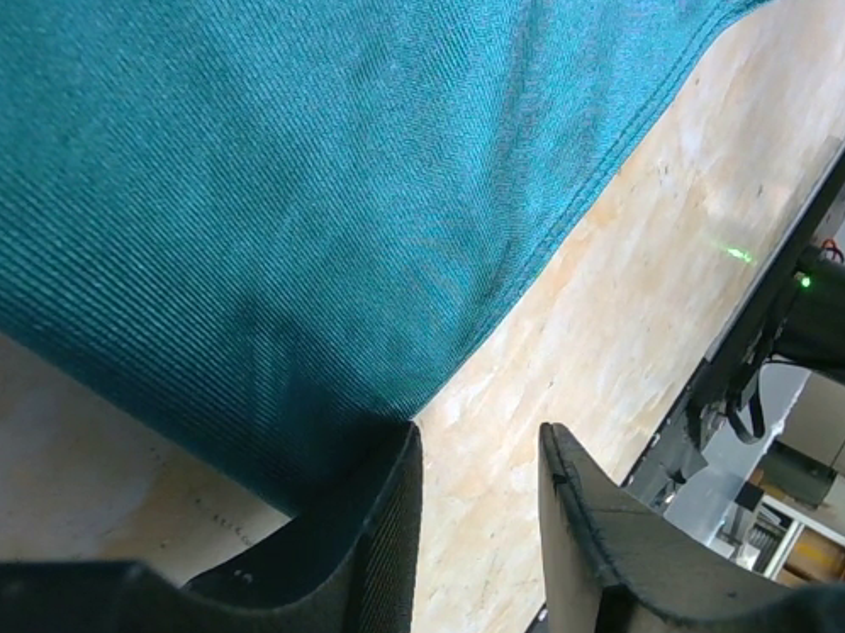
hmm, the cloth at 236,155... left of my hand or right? left
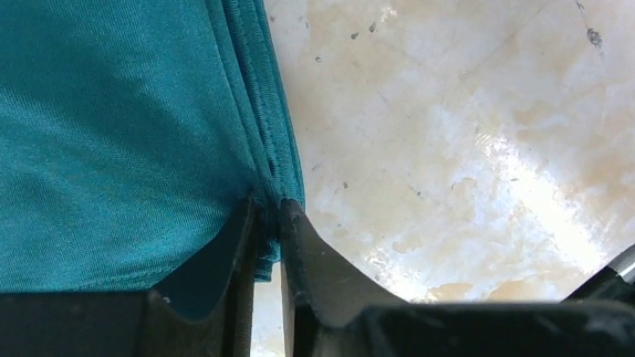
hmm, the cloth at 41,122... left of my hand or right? left
